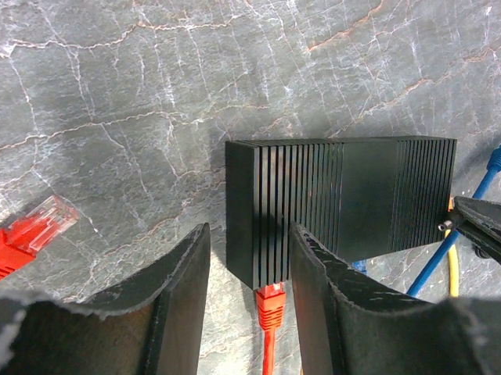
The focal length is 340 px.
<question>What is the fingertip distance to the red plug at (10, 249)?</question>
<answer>88 mm</answer>
